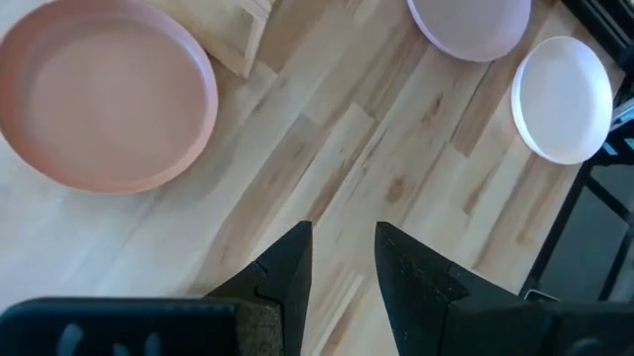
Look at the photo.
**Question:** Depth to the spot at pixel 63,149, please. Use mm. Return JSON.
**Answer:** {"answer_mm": 298}

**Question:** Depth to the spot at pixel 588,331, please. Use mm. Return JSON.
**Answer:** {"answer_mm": 36}

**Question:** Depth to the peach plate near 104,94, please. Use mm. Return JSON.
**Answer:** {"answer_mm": 309}

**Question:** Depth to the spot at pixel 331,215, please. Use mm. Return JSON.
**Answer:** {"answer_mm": 377}

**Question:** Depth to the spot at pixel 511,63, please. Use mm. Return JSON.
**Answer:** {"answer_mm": 463}

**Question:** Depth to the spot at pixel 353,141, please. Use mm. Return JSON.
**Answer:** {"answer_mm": 387}

